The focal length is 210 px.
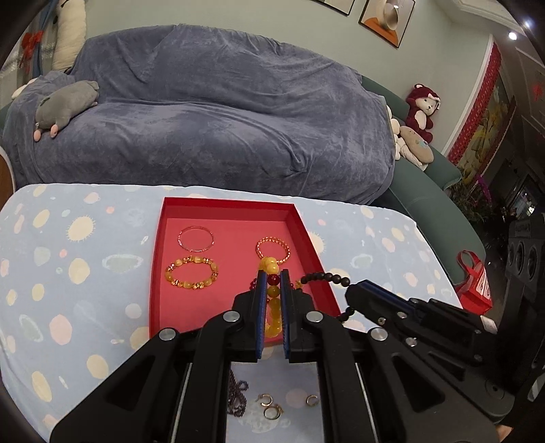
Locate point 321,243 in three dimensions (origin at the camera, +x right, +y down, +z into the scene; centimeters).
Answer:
(9.9, 4.6, 41.9)

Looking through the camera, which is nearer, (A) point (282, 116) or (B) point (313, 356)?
(B) point (313, 356)

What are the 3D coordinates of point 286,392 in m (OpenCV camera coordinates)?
(0.018, 0.220, 0.203)

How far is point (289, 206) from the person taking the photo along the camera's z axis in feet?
1.331

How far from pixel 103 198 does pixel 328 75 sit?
1483mm

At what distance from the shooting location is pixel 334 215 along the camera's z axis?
0.502 meters

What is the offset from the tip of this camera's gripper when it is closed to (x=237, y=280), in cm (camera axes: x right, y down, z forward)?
(-5.3, 5.5, 17.7)

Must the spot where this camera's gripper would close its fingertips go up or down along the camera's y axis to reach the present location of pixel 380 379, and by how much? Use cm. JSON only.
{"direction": "down", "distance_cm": 1.7}

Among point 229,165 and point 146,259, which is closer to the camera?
point 146,259

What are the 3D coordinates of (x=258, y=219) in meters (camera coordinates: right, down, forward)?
(-0.028, -0.003, 0.410)

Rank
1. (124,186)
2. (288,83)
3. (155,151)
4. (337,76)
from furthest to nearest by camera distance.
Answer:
(337,76)
(288,83)
(155,151)
(124,186)

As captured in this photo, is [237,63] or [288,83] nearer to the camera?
[237,63]

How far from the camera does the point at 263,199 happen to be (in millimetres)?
468

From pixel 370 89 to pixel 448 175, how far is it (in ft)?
3.361

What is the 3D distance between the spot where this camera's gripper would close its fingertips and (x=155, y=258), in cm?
19.1

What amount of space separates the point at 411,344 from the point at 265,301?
78 millimetres

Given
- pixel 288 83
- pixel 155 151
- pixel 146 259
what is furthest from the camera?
pixel 288 83

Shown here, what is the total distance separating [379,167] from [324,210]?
2.676 feet

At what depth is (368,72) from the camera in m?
1.392

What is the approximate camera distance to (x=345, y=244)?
1.439ft

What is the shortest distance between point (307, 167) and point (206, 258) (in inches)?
28.71

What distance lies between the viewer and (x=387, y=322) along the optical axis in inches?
4.02

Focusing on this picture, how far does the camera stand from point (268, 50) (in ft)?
3.409

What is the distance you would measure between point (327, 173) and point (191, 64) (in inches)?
37.47

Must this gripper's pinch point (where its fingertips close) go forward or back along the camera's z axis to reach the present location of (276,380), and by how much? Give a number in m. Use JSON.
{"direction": "forward", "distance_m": 0.083}

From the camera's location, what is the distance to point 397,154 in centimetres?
127.0

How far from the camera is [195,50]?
0.825 metres
